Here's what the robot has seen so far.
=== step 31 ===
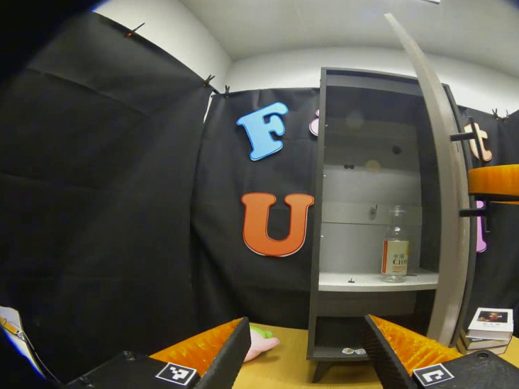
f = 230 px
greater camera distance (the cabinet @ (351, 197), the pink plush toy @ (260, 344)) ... The cabinet.
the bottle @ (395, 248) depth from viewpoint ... 15.9 inches.
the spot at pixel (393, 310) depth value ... 21.2 inches.
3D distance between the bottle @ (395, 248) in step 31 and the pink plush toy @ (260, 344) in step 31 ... 18.0 inches.
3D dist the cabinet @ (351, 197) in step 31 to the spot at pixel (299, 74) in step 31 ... 55.3 inches.
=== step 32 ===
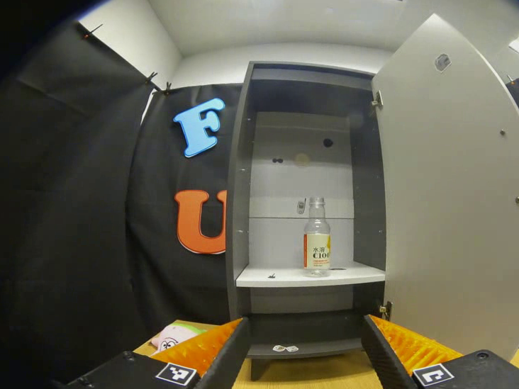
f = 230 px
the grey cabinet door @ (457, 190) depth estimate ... 8.9 inches.
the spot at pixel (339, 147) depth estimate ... 28.9 inches.
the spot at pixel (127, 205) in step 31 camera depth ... 30.3 inches.
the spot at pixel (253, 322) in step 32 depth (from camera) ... 22.3 inches.
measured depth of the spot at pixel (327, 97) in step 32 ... 23.7 inches.
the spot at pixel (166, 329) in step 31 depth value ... 30.6 inches.
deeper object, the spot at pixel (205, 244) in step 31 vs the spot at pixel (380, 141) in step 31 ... The spot at pixel (205, 244) in step 31.
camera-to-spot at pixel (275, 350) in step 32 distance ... 15.5 inches.
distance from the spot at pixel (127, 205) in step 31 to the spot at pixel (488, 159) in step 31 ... 64.1 inches.
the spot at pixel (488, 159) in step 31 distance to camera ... 26.7 inches.
